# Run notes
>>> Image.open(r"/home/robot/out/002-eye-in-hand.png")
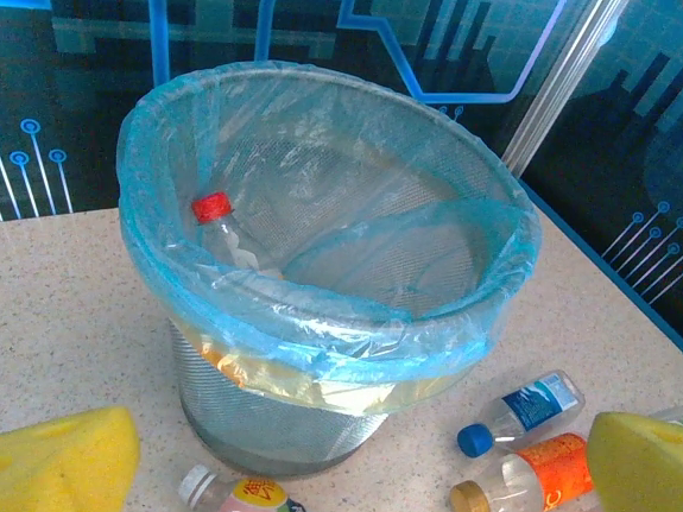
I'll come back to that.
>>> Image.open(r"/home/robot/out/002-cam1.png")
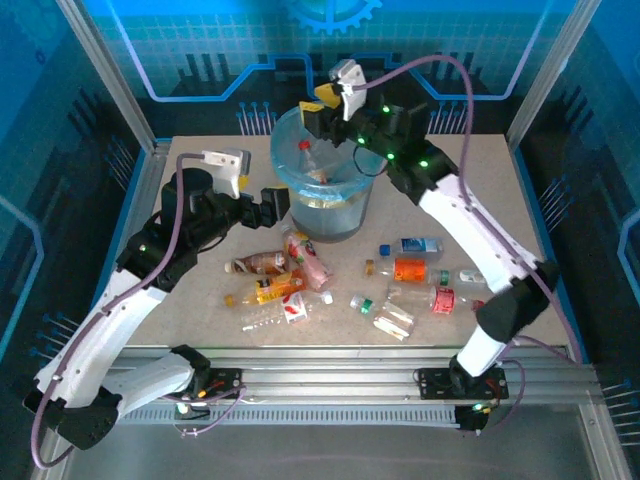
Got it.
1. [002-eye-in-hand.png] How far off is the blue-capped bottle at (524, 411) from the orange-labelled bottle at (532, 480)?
My estimate is 2.7 in.
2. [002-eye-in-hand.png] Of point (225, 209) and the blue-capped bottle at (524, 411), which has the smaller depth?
Looks like point (225, 209).
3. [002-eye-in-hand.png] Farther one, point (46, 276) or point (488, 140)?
Farther: point (488, 140)
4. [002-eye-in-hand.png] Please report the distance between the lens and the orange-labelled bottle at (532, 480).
Its depth is about 16.7 in.
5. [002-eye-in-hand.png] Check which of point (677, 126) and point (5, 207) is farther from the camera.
Point (677, 126).
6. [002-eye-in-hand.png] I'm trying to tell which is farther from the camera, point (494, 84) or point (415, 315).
The more distant is point (494, 84).
